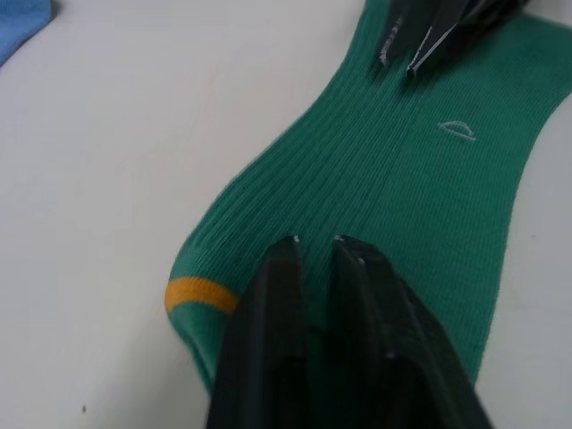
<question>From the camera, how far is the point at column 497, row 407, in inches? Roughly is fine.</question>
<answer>approximately 3 inches</answer>
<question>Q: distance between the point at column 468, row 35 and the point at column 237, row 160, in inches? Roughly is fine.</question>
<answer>approximately 4 inches</answer>
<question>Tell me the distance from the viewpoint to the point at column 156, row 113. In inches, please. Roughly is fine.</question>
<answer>approximately 5 inches</answer>
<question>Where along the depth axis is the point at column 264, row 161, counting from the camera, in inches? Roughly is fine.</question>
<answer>approximately 4 inches</answer>
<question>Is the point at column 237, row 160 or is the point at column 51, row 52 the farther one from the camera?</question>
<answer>the point at column 51, row 52</answer>
